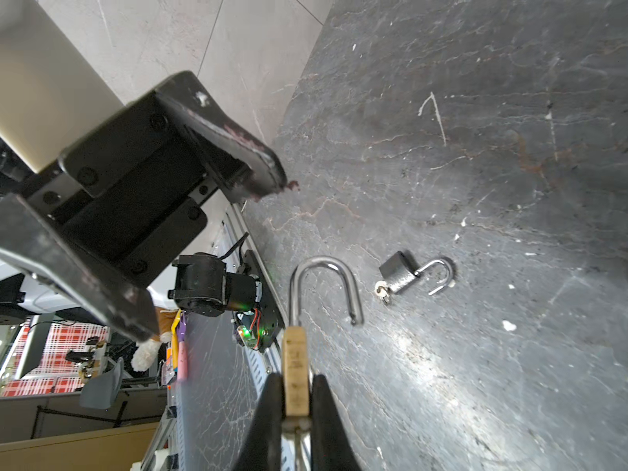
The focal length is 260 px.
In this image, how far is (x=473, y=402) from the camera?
0.689 feet

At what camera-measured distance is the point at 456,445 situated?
0.212 metres

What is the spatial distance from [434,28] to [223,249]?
22.53 inches

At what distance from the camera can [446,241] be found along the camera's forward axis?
0.253m

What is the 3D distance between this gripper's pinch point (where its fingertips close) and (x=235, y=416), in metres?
0.454

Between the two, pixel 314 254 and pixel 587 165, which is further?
pixel 314 254

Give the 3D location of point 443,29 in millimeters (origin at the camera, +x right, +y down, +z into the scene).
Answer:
(145, -218, 309)

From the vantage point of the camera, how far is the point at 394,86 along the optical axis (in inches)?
13.60

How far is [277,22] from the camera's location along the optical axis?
565 mm

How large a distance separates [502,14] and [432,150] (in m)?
0.126

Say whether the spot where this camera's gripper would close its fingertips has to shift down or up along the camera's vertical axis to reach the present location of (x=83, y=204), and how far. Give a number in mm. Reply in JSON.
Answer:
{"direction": "up", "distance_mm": 65}

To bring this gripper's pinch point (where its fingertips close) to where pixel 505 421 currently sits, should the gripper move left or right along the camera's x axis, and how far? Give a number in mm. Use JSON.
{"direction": "right", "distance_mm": 141}

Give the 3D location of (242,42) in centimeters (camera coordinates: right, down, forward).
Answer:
(-15.4, -38.4, 55.2)

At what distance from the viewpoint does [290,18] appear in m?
0.572

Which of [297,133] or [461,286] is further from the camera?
[297,133]

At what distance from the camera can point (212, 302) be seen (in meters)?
0.404

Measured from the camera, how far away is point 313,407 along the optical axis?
0.077m

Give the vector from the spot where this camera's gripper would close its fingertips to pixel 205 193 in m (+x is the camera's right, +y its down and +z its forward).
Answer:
(-0.059, -0.075, 0.063)

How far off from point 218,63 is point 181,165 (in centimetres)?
52.8

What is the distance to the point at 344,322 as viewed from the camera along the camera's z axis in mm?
322

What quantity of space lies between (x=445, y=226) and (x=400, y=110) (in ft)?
0.506

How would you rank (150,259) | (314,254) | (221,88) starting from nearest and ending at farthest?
(150,259) → (314,254) → (221,88)

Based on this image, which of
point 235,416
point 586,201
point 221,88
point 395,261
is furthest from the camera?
point 221,88

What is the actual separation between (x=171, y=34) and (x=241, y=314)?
522 millimetres

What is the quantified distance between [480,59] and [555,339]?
0.783 ft

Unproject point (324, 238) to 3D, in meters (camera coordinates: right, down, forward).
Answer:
(0.013, 0.004, 0.385)
